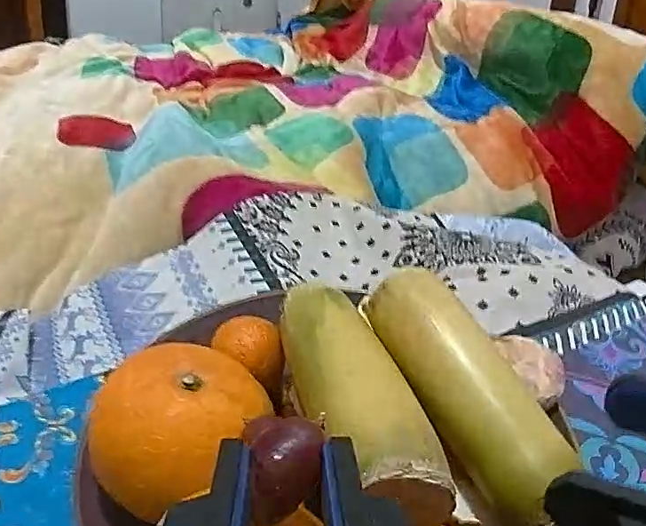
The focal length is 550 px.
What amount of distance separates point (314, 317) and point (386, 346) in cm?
2.9

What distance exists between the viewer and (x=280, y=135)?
55.2cm

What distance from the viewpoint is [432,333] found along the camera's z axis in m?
0.19

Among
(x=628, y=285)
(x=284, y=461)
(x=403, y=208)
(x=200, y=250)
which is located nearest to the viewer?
(x=284, y=461)

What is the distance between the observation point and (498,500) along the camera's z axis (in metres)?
0.15

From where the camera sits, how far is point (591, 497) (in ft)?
0.35

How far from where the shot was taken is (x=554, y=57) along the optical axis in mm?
620

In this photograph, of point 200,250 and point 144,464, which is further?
point 200,250

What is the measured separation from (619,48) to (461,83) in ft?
0.73

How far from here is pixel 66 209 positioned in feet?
1.37

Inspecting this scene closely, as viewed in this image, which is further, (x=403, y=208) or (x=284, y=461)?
(x=403, y=208)

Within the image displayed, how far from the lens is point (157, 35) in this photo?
5.802 ft

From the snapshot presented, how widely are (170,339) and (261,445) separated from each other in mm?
134

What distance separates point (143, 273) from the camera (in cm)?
37.4

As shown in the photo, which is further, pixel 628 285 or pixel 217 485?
pixel 628 285

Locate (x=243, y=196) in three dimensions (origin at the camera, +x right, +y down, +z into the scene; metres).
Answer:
(-0.058, -0.049, 0.400)

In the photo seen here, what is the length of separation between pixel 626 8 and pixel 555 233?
1136mm

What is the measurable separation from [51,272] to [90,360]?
0.09 meters

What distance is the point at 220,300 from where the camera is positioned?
0.36 meters

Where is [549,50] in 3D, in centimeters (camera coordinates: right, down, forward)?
(29.2, -27.8, 62.4)

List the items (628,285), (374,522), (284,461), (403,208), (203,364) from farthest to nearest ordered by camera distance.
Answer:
(628,285) > (403,208) > (203,364) > (284,461) > (374,522)

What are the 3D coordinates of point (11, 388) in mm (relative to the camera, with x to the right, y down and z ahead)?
(-210, 81, 318)

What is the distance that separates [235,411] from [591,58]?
24.81 inches
